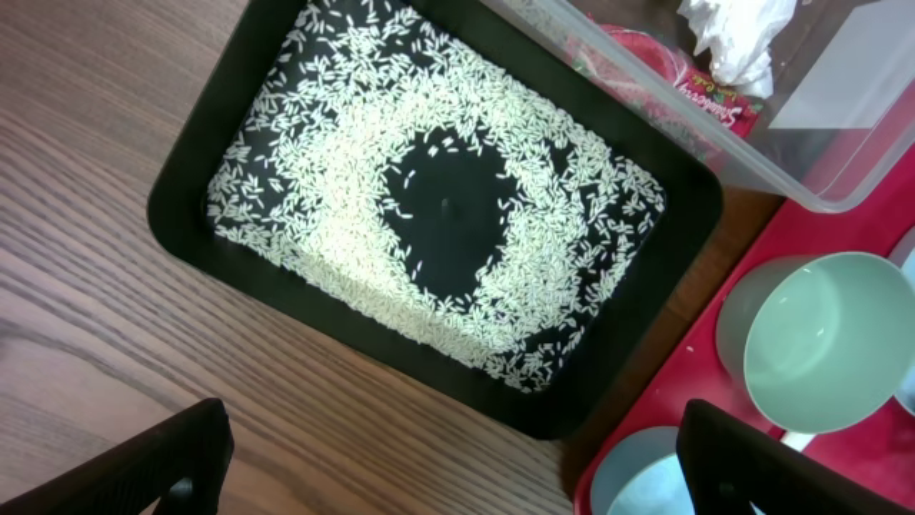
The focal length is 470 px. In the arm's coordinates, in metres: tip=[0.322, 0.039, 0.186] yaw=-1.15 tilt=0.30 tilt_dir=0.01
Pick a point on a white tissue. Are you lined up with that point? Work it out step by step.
White tissue: pixel (735, 26)
Where the gripper would land: (418, 256)
Error right in the picture ≈ 0.171 m
Error up in the picture ≈ 0.130 m
Picture right, in the arm's axes = (cos(yaw), sin(yaw)) = (cos(-1.15), sin(-1.15)) = (0.408, -0.913)
Picture up, in the arm's axes = (-sin(yaw), cos(yaw)) = (0.913, 0.408)
Move = error right · picture right + error up · picture up = 0.171 · (0.408, -0.913) + 0.130 · (0.913, 0.408) = (0.188, -0.103) m
Target = tip + move = (0.322, 0.039) + (0.188, -0.103) = (0.510, -0.064) m
Length of the move = √(0.188² + (-0.103)²) = 0.214 m
Lined up (within 0.02 m)? 0.214 ≥ 0.02, so no
